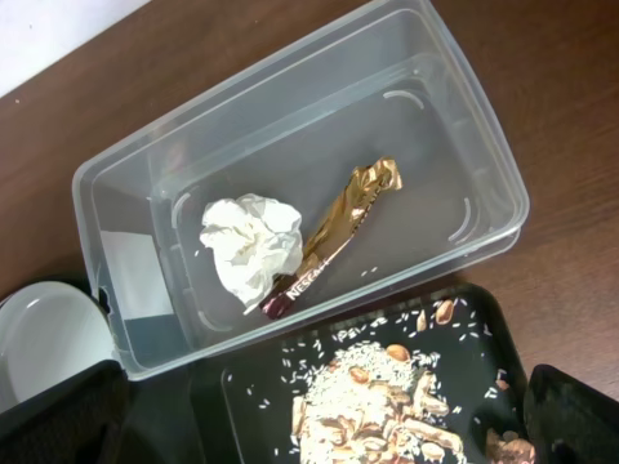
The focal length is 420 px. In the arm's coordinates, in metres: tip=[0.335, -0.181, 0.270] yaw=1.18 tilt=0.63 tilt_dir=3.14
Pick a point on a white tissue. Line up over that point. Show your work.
White tissue: pixel (252, 233)
Spot straight below the gripper: (410, 317)
Gap right in the image ≈ -0.126 m
Gap up in the image ≈ 0.070 m
Image right, in the arm's axes = (cos(yaw), sin(yaw)) = (cos(1.18), sin(1.18)) = (0.381, 0.925)
Image up, in the arm's axes = (-sin(yaw), cos(yaw)) = (-0.925, 0.381)
Move = gap right × image right + gap up × image up = -0.126 × (0.381, 0.925) + 0.070 × (-0.925, 0.381) = (-0.113, -0.090) m
Goal = tip + move = (0.335, -0.181) + (-0.113, -0.090) = (0.222, -0.271) m
Distance to move = √((-0.113)² + (-0.090)²) = 0.144 m
Lined up already (within 0.02 m)? 0.144 ≥ 0.02, so no
